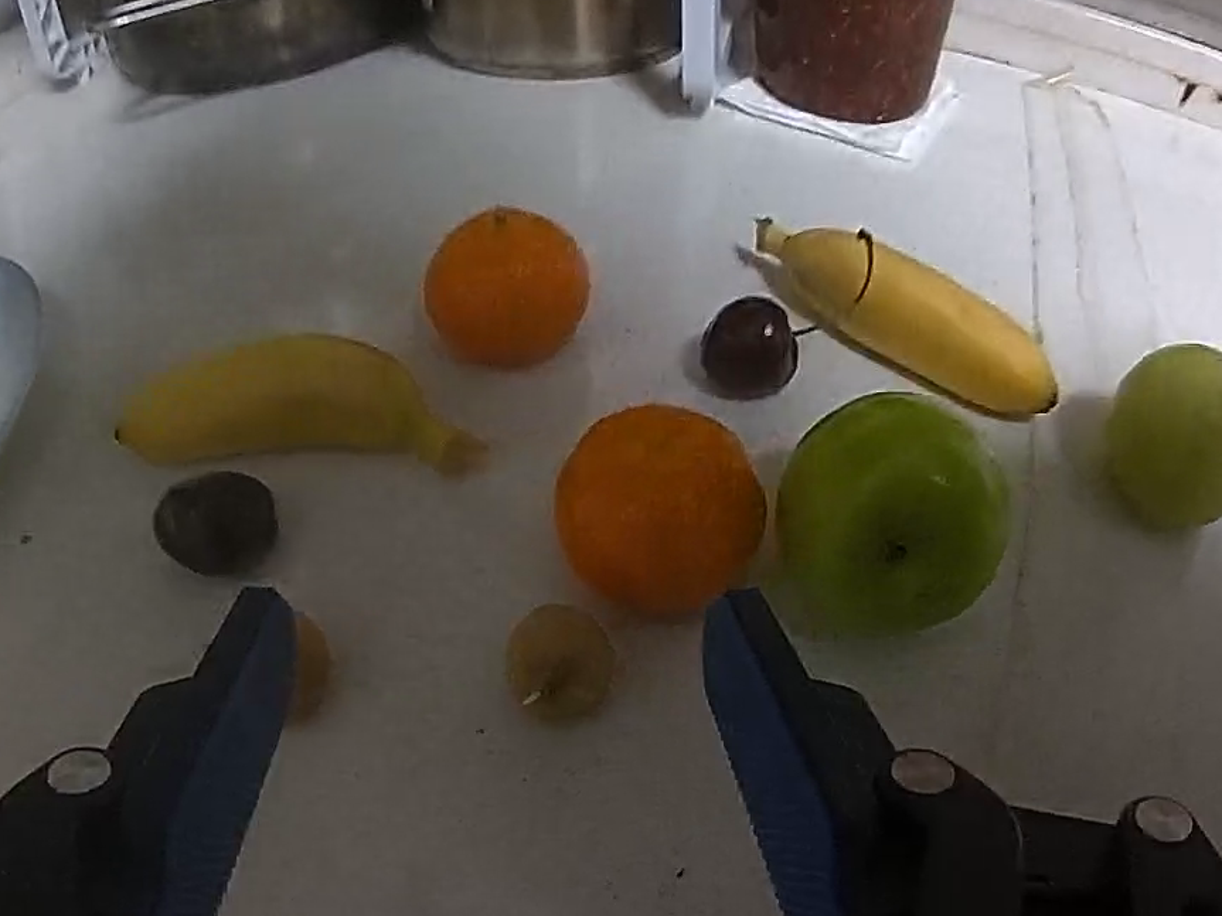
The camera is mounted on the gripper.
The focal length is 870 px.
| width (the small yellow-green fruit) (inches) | 1.0 |
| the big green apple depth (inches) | 6.1 |
